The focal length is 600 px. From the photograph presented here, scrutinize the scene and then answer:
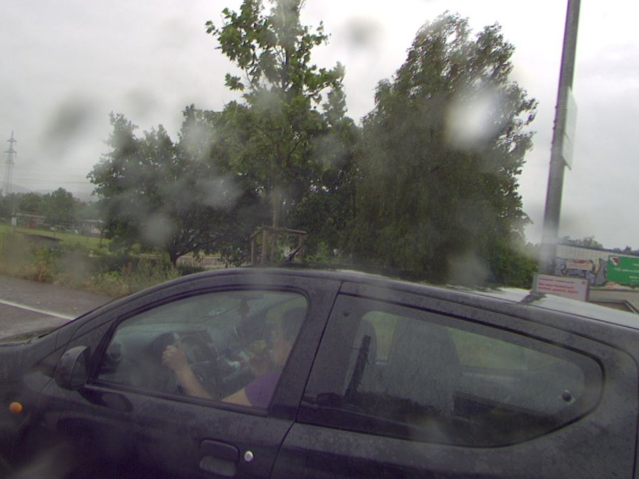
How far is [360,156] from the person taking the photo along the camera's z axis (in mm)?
34076

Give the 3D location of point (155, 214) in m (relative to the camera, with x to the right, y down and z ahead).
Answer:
(-11.46, -1.69, 40.94)

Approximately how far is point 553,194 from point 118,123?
3870 centimetres

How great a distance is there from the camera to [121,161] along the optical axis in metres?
43.3

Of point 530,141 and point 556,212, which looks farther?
point 530,141

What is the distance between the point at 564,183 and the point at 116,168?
38.4 metres

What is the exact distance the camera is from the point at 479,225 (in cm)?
3559

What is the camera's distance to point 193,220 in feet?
150

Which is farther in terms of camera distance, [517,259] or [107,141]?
[517,259]

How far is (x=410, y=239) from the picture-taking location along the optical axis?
3275cm

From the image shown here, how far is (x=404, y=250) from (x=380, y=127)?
261 inches

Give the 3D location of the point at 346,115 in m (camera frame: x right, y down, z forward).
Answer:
(0.39, -1.85, 9.46)

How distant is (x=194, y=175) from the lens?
40.6 meters

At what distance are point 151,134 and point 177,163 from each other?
3063 millimetres

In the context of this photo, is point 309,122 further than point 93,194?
No

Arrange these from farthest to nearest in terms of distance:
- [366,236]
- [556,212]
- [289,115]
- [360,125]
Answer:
[366,236]
[360,125]
[289,115]
[556,212]

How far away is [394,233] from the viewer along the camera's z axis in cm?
3301

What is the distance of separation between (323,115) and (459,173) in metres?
24.0

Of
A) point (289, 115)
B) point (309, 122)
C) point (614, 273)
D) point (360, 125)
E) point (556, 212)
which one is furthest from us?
point (614, 273)

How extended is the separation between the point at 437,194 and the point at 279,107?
28255mm

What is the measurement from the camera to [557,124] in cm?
782

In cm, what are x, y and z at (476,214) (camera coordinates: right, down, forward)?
(849, -131, 3483)

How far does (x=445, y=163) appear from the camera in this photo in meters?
36.6
